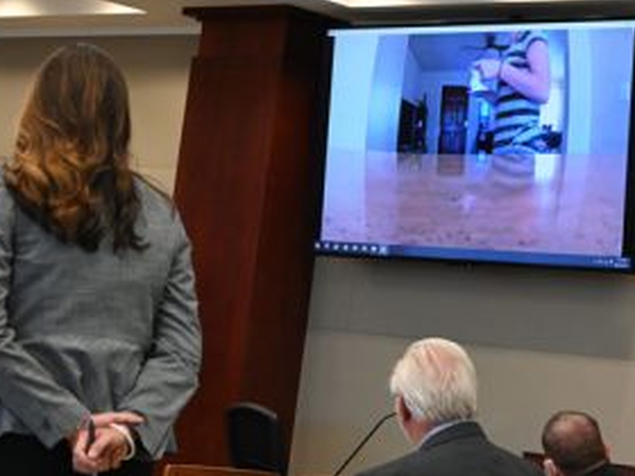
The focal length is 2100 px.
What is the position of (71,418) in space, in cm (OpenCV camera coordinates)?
(-42, 31, 365)

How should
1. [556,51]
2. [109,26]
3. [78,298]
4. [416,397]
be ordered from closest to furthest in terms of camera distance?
[78,298] < [416,397] < [556,51] < [109,26]

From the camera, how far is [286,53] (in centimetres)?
998

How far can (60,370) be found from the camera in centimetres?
375

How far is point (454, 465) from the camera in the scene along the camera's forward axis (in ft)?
15.1

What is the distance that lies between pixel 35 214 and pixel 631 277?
18.5ft

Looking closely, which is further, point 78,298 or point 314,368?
point 314,368

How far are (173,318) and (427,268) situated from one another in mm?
5941

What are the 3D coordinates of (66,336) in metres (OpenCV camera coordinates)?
(-0.45, 0.18, 3.77)

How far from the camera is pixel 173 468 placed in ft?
21.0

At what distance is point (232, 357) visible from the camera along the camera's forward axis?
393 inches

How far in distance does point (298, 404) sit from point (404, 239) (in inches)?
45.4

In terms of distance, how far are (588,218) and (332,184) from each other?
58.3 inches

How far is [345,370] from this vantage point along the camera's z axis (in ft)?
33.1

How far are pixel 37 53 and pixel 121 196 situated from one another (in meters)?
8.28

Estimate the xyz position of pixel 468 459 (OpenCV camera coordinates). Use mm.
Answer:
(332, 486, 4619)

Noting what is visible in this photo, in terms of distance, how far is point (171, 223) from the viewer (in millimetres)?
3940

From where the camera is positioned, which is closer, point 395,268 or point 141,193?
point 141,193

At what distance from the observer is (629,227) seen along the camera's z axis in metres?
8.73

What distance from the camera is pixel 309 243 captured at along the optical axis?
1018 centimetres

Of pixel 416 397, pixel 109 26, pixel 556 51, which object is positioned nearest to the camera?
pixel 416 397

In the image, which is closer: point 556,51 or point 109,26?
point 556,51

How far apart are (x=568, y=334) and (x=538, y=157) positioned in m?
0.81
